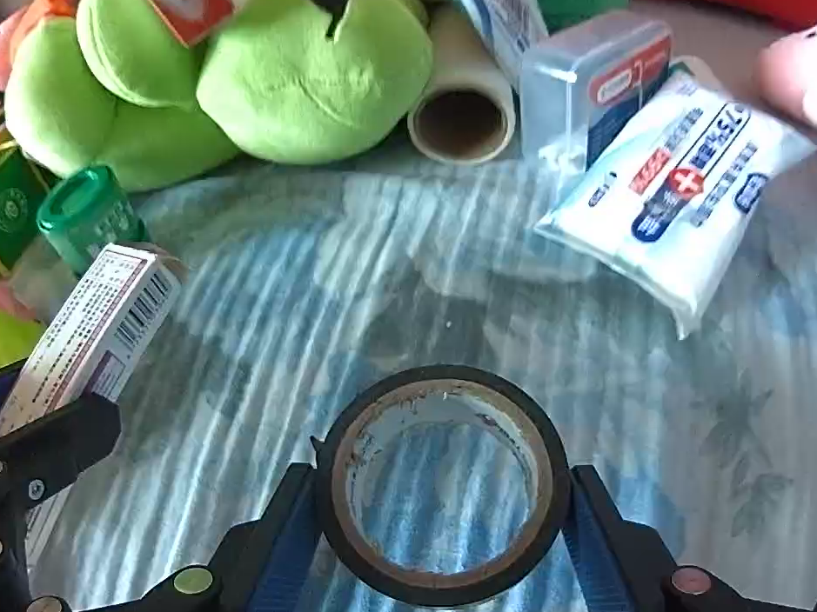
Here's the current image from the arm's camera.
If I drag the wipes pack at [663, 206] straight away from the black tape roll, which way does it move in the image, right or left? Format: JSON
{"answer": "right"}
Scanning the image like a line of Arabic text, which would you come to first, the black tape roll or the wipes pack? Format: JSON
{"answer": "the wipes pack"}
